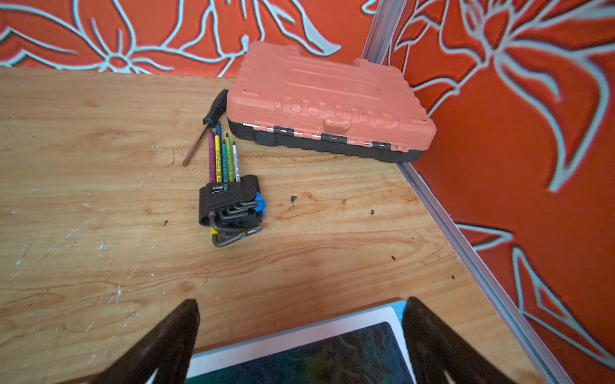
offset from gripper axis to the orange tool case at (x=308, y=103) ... 0cm right, 6cm up
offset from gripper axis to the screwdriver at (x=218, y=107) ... 12cm left, 5cm up
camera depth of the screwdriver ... 30cm
